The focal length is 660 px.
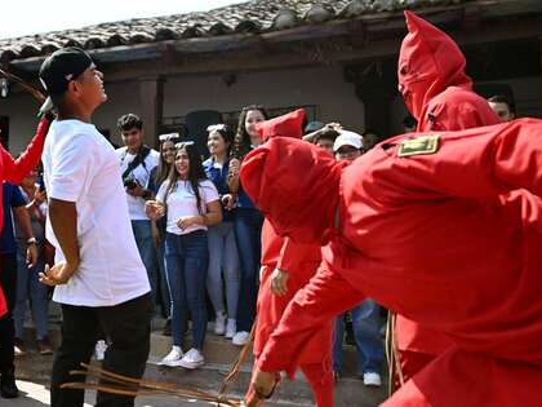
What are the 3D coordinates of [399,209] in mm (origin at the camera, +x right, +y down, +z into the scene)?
(312, 16, 1609)

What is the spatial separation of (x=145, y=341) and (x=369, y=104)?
18.2 feet

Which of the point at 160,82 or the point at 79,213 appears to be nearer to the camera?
the point at 79,213

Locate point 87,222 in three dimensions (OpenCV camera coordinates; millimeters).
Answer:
(-841, 89, 3036)

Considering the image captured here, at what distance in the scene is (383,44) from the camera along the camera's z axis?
6470mm

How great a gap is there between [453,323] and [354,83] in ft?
21.8

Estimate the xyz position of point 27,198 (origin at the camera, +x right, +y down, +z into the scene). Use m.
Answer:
(-2.44, -0.05, 6.65)

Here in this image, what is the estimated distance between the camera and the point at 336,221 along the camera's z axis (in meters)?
1.89

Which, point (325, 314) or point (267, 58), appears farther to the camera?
point (267, 58)

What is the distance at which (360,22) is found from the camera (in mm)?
5890

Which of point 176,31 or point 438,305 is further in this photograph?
point 176,31

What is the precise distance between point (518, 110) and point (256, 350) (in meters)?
5.30

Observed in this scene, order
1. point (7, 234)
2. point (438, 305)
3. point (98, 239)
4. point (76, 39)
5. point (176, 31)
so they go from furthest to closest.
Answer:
1. point (76, 39)
2. point (176, 31)
3. point (7, 234)
4. point (98, 239)
5. point (438, 305)

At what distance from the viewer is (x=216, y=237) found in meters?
5.66

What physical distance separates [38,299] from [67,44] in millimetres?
3012

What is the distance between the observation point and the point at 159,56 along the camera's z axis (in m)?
7.18

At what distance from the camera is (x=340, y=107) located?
27.0 feet

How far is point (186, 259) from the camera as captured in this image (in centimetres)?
550

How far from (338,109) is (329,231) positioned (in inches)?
256

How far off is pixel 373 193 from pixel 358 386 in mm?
3529

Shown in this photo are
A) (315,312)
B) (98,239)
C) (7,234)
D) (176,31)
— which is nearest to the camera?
(315,312)

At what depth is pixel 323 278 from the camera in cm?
212

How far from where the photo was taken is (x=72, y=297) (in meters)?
3.01
